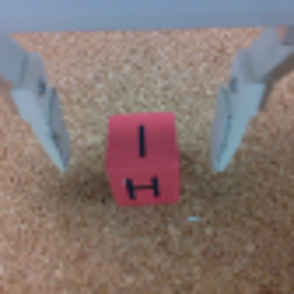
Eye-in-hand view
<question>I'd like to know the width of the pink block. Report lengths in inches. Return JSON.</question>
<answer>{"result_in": 1.3}</answer>
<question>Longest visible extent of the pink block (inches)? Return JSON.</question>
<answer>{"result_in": 1.8}</answer>
